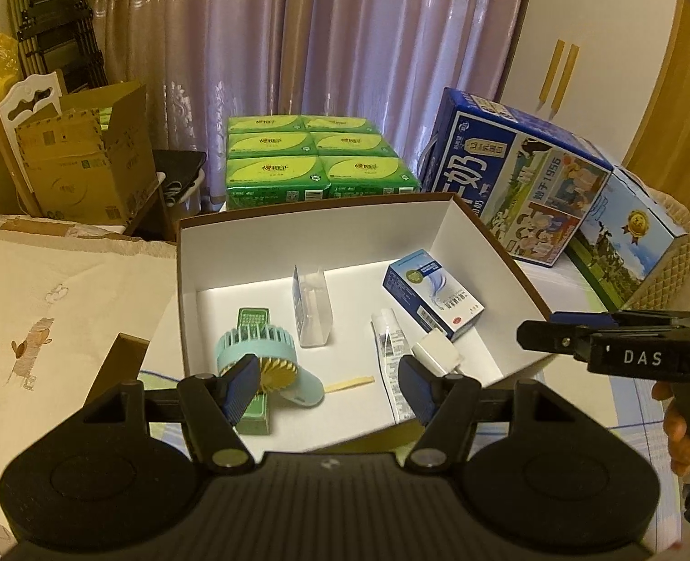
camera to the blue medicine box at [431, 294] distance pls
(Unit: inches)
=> about 15.8in
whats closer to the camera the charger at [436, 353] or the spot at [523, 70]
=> the charger at [436, 353]
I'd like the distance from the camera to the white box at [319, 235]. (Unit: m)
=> about 0.397m
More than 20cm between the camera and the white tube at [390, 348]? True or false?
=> true
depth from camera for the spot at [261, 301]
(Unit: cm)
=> about 40.3cm
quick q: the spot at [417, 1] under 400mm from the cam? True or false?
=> false
